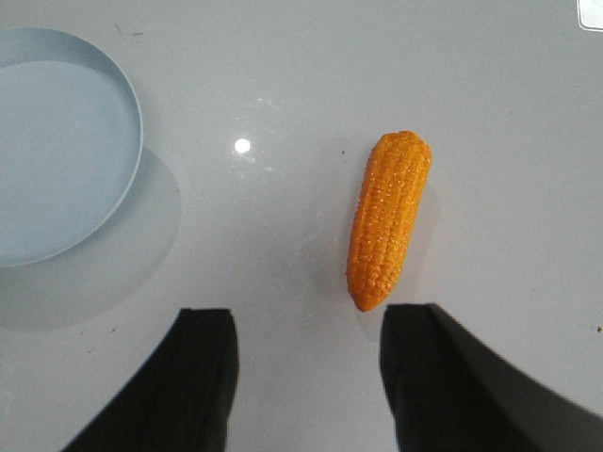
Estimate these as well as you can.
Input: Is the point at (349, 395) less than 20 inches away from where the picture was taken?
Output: Yes.
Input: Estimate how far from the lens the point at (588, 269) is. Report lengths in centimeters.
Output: Maybe 33.7 centimeters.
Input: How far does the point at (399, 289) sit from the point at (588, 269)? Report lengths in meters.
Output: Looks like 0.135 meters.
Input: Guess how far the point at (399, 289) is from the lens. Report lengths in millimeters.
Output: Maybe 340 millimeters.
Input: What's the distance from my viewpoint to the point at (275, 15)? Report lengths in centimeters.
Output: It's roughly 44.7 centimeters from the lens.
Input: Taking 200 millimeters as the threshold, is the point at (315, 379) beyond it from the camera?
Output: Yes.
